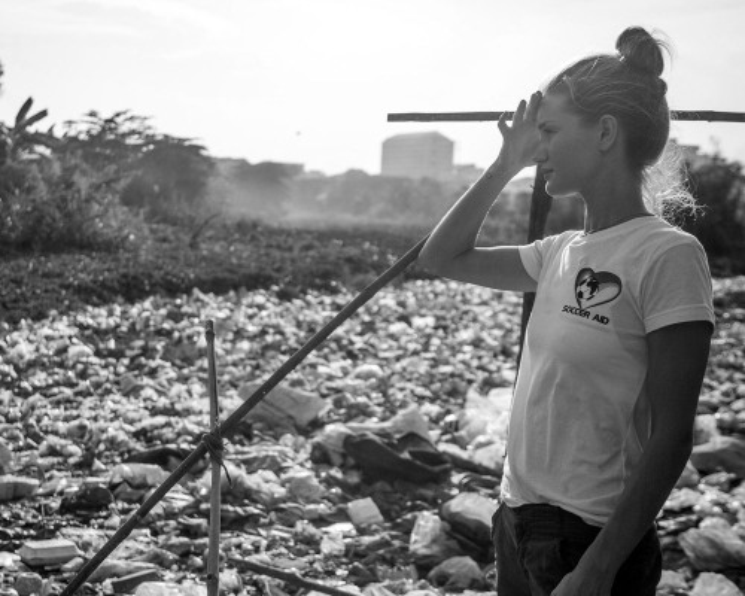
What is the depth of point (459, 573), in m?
2.889
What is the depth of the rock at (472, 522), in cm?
313.5
